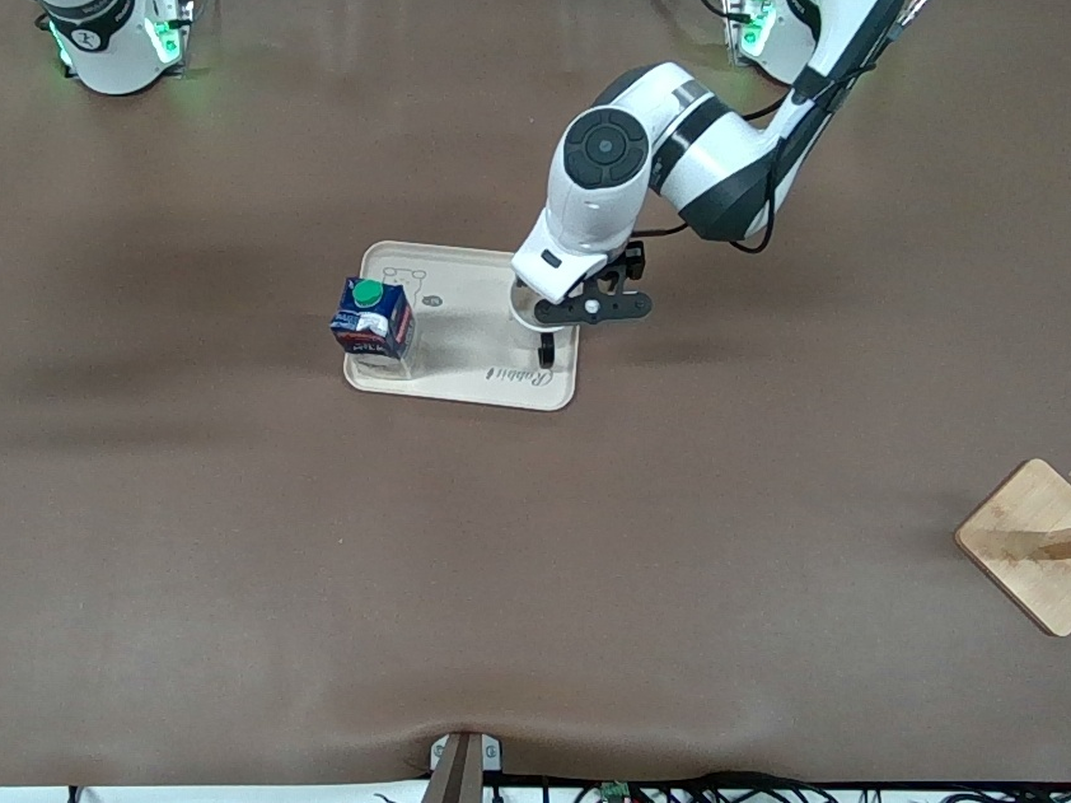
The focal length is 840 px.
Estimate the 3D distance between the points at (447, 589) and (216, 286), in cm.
52.0
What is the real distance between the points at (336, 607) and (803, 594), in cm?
56.3
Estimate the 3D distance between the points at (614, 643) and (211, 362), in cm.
63.0
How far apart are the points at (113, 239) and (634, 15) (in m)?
0.860
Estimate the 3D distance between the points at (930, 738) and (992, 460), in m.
0.351
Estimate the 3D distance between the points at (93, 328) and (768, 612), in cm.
95.0
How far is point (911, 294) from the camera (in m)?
1.144
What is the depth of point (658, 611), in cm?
100.7
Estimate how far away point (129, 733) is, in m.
0.971
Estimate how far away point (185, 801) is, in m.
0.955
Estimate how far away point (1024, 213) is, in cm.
119.1
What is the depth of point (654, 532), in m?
1.039
